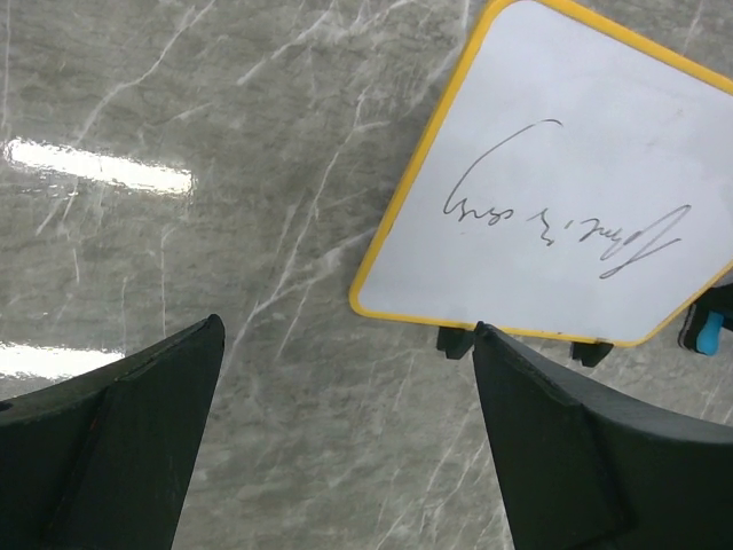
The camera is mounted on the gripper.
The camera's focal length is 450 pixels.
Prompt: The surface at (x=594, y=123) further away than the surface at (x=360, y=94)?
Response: nope

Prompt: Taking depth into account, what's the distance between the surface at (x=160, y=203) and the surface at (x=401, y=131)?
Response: around 0.176 m

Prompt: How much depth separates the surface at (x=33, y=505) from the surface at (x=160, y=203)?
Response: around 0.209 m

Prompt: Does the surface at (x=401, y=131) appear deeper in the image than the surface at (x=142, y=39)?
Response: yep

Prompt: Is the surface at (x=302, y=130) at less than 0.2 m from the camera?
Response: nope

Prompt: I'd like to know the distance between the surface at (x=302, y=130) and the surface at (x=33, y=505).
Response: around 0.275 m

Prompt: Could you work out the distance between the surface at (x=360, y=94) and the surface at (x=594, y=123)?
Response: around 0.158 m

